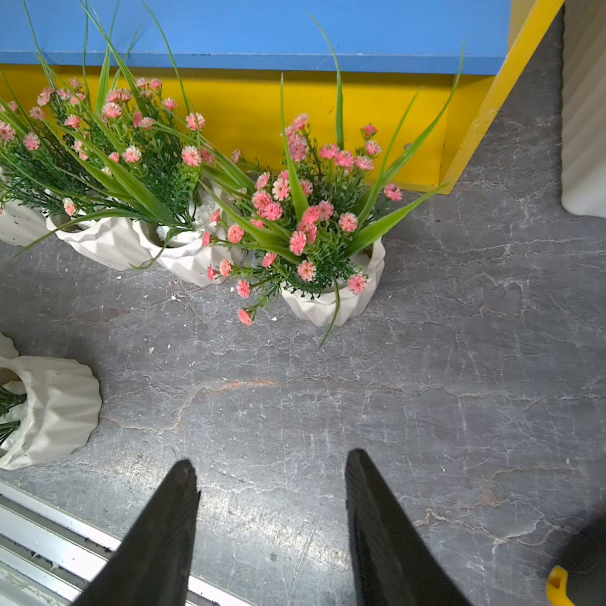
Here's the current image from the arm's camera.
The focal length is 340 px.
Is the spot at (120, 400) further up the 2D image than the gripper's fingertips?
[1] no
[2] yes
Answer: 2
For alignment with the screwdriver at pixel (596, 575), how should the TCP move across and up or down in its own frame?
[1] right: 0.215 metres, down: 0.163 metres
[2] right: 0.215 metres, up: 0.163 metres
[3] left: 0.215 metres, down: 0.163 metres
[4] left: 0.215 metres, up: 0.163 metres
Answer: 1
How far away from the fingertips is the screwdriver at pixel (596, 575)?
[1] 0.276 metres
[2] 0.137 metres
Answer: 1
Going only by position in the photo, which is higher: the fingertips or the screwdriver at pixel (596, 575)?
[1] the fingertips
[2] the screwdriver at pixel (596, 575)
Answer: 1
